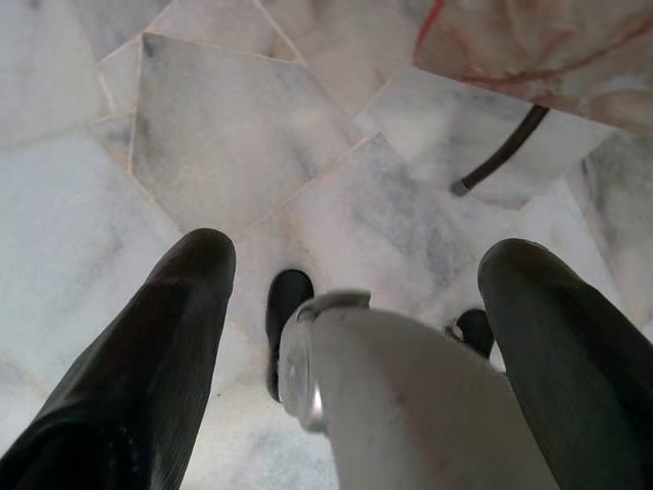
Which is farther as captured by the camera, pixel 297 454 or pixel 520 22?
pixel 297 454

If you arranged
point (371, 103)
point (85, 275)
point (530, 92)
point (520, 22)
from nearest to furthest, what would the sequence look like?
point (520, 22) < point (530, 92) < point (85, 275) < point (371, 103)

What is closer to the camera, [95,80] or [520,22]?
[520,22]

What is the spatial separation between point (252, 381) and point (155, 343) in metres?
0.59

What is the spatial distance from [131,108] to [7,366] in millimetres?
402

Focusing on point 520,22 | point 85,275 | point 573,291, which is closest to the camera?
point 573,291

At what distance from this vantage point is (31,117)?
0.58 m

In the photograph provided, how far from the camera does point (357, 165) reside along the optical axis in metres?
0.65

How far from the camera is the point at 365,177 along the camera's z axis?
653 mm

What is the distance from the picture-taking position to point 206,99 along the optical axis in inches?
24.32

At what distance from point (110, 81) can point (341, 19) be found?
36.1cm

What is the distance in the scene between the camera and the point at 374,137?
65.7cm

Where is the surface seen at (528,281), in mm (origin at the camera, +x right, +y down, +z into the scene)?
(41, 8, 85)

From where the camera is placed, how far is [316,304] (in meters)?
0.34

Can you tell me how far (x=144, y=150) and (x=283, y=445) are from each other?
483 mm

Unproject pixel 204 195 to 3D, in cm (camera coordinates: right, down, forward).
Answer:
(-18.4, -7.0, 61.4)

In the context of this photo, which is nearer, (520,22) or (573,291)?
(573,291)

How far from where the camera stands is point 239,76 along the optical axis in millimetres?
626

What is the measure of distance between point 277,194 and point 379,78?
0.817 feet

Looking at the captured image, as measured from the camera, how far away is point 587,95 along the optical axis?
396 millimetres

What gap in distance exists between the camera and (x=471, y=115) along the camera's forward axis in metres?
0.68

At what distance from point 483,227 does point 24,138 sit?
0.70m

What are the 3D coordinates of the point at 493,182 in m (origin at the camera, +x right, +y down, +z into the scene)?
(0.274, -0.101, 0.687)
